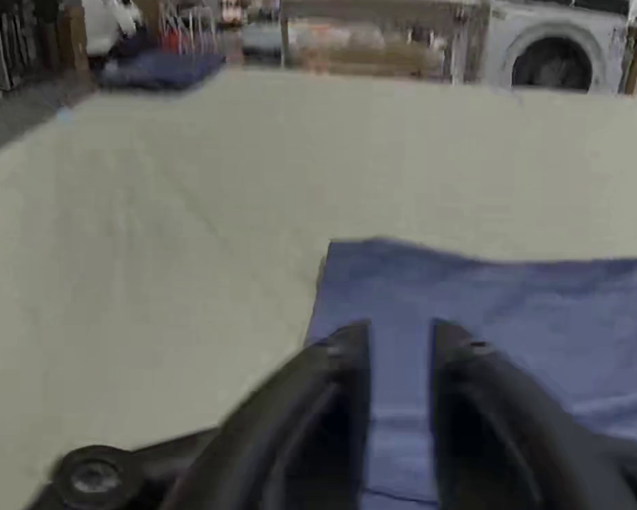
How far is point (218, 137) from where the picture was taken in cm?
61.8 centimeters.
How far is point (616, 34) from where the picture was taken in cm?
100.5 centimeters.
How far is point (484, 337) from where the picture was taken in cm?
31.6 centimeters.
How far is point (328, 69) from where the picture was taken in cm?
147.0 centimeters.
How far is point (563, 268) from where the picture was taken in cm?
35.7 centimeters.
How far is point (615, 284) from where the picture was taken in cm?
33.0 centimeters.
